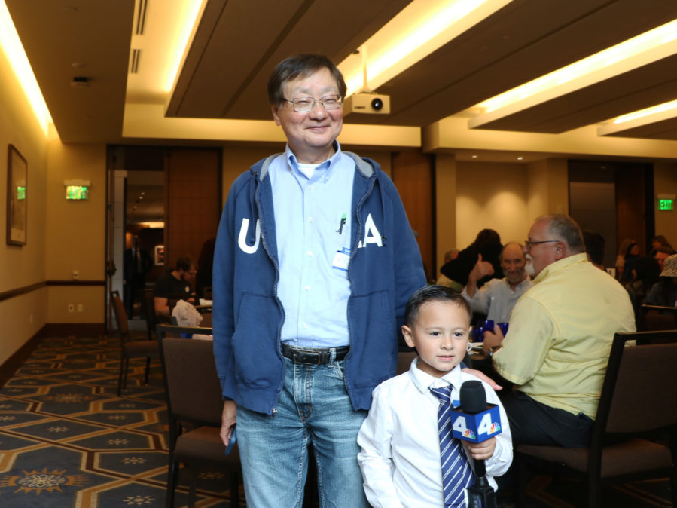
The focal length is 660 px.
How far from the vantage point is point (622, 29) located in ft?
19.7

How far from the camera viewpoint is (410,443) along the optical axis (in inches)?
66.4

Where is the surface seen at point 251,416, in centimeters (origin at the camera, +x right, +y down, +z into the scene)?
(-21, 40, 165)

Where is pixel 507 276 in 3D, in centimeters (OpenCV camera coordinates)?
(123, 16, 479)

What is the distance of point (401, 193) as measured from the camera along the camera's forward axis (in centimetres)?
1145

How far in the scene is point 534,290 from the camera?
2891mm

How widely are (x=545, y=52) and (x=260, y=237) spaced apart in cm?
591

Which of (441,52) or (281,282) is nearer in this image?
(281,282)

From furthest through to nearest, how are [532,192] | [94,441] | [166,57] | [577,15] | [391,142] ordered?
1. [532,192]
2. [391,142]
3. [166,57]
4. [577,15]
5. [94,441]

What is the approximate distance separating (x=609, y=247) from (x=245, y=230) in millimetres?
13111

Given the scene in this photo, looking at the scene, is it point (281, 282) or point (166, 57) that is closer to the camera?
point (281, 282)

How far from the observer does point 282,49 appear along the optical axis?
21.7 ft

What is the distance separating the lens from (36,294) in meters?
9.85

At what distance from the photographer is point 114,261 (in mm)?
11692

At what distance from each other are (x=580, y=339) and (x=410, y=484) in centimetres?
136

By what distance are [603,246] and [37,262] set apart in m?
8.29

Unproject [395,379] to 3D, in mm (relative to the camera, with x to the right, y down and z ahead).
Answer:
(145, 316, 1668)

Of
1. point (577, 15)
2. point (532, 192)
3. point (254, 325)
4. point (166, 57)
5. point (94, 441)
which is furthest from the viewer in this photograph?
point (532, 192)

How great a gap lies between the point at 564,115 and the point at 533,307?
7.65 m

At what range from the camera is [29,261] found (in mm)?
9073

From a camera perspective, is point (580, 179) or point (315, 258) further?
point (580, 179)

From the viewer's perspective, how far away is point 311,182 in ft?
5.52

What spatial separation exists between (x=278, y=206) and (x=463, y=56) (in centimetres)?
571
